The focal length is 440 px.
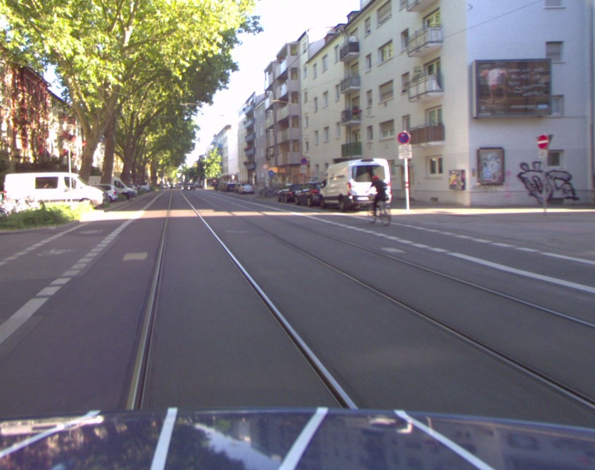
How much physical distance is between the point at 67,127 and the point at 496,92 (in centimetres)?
6079

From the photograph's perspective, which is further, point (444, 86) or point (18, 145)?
point (18, 145)

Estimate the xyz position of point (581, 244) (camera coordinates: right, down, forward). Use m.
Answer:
(6.42, 0.11, 13.03)

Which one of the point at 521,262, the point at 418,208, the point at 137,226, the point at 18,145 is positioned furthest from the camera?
the point at 18,145

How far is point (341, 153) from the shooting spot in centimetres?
4097

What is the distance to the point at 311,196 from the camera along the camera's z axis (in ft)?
92.9

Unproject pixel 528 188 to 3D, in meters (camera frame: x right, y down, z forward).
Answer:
(10.87, -2.56, 26.12)

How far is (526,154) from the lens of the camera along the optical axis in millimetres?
25913

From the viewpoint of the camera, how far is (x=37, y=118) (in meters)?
47.3

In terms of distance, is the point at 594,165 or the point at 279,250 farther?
the point at 594,165

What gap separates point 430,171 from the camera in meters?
28.9

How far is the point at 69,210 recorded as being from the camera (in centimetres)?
1797

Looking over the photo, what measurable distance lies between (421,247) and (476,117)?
15.4 metres

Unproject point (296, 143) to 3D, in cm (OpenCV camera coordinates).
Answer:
(-53, -1108, 5480)

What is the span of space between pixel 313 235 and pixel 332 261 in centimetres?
442

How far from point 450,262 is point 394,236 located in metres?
4.03

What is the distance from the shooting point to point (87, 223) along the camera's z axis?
59.2 feet

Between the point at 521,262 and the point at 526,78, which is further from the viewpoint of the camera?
the point at 526,78

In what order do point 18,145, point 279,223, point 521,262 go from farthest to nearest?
point 18,145 → point 279,223 → point 521,262

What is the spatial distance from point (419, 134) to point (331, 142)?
632 inches

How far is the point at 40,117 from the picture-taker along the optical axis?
4815 cm

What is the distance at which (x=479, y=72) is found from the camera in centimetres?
2427

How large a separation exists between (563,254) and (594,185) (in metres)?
17.3
